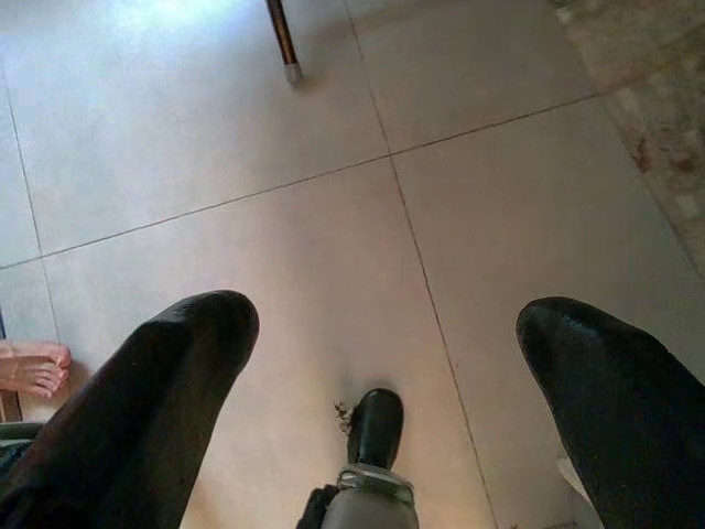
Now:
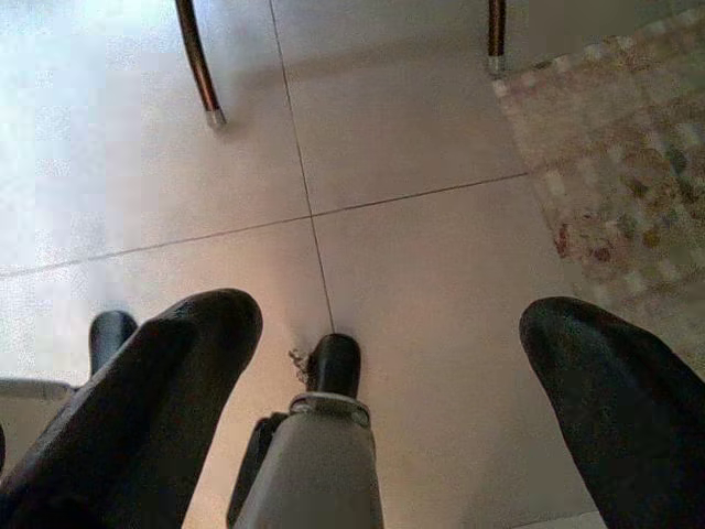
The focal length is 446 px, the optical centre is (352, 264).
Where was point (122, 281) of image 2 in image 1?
[218, 232]
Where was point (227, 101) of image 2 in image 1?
[303, 56]
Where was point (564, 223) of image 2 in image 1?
[641, 138]
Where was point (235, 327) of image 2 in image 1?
on the gripper
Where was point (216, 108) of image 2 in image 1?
[294, 62]
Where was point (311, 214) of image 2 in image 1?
[389, 153]
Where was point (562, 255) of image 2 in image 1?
[642, 170]
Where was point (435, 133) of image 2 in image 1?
[503, 65]
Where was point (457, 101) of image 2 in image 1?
[522, 32]
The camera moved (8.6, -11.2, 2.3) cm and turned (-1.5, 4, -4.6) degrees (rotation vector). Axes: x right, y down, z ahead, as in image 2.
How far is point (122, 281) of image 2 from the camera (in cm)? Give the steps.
Match in image 1: (218, 232)
Lens distortion: small
Corrected for the turn = (218, 232) rotated by (1.5, -4, 4.6) degrees = (186, 207)
Parallax in y = 207 - 281 = -74 px
Pixels from centre = 207 - 264 = -57 px
Depth = (focal length * move down - pixels from centre * move ahead) / parallax = (446 * (-11.2) - (-57) * 2.3) / (-74) = (-4995.2 - (-131.1)) / (-74) = -4864.1 / (-74) = 65.7 cm
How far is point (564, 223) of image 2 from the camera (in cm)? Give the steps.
Match in image 1: (641, 138)
Lens distortion: small
Corrected for the turn = (641, 138) rotated by (1.5, -4, 4.6) degrees = (610, 153)
Parallax in y = 153 - 223 = -70 px
Pixels from centre = 153 - 264 = -111 px
Depth = (focal length * move down - pixels from centre * move ahead) / parallax = (446 * (-11.2) - (-111) * 2.3) / (-70) = (-4995.2 - (-255.3)) / (-70) = -4739.9 / (-70) = 67.7 cm
